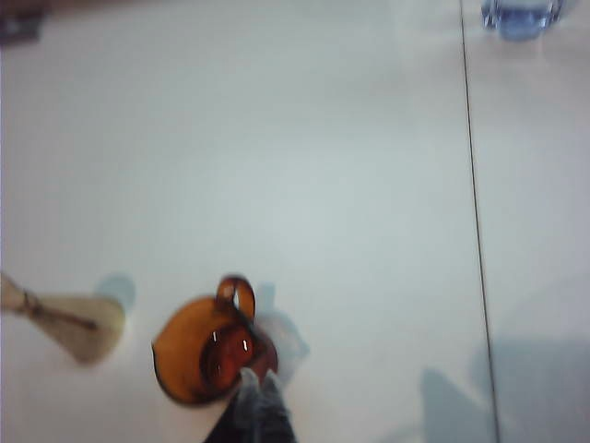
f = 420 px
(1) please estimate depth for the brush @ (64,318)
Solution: 29.5 cm.
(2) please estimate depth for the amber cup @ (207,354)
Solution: 27.9 cm.
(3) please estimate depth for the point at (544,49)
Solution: 33.2 cm.
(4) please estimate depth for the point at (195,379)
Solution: 25.3 cm.
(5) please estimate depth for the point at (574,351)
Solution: 24.0 cm.
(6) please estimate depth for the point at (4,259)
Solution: 40.2 cm.
